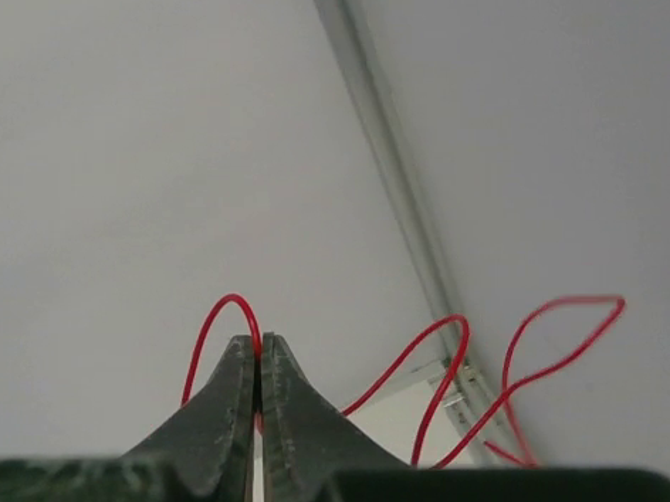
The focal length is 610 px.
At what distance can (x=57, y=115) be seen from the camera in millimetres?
538

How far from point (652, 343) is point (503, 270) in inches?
7.09

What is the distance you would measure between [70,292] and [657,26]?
1.842 feet

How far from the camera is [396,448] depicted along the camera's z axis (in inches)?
29.39

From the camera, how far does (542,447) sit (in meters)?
0.636

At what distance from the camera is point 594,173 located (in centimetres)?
37.9

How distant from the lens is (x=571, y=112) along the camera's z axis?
1.234 ft

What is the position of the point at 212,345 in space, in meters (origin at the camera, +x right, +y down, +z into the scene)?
(-0.151, 0.113, 0.715)

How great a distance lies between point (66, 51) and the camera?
51.5cm

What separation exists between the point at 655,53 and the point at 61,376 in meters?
0.644

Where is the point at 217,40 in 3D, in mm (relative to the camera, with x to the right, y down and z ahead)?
(-111, -195, 555)

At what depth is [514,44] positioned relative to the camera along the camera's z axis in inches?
15.85

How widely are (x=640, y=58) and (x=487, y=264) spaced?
0.301 metres

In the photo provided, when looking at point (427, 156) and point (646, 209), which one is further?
point (427, 156)

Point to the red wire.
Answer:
[234,298]

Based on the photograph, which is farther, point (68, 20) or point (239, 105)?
point (239, 105)

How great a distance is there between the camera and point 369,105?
631 mm

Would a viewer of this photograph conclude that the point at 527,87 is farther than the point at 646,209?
Yes
